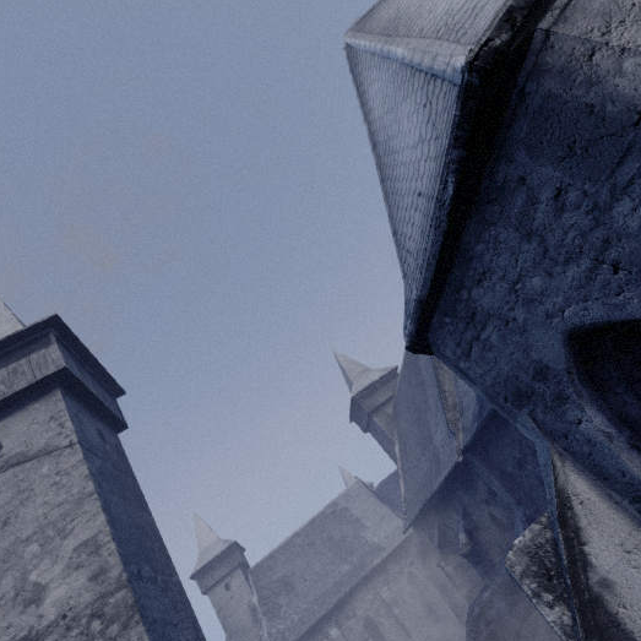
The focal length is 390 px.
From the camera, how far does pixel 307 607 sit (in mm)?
29189

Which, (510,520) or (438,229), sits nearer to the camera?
(438,229)

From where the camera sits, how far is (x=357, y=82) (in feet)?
20.0

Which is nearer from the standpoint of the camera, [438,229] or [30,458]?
[438,229]

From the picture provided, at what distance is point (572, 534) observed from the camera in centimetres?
331

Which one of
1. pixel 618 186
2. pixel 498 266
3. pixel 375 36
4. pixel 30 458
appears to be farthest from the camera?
pixel 30 458

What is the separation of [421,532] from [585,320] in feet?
80.5

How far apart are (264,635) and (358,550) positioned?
8.86 m

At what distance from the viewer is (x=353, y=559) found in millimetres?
31092

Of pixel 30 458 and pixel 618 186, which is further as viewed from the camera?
pixel 30 458

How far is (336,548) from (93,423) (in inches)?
1111

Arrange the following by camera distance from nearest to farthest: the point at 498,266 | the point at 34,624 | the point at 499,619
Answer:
the point at 498,266 → the point at 34,624 → the point at 499,619

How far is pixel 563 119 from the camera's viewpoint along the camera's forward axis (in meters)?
2.27

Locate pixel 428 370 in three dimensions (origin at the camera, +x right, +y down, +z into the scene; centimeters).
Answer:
(465, 216, 1746)

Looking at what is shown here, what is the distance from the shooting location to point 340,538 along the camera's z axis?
109 feet

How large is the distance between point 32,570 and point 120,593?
1.81 metres

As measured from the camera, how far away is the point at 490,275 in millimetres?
3176

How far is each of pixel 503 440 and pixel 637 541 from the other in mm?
9766

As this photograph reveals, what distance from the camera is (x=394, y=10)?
496 cm

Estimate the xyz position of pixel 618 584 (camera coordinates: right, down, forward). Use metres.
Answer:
(2.24, 1.99, 3.14)

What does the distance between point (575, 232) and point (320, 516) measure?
125 feet

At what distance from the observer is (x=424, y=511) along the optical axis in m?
21.0

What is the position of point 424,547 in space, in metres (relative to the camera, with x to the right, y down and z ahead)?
(6.02, 13.21, 23.62)
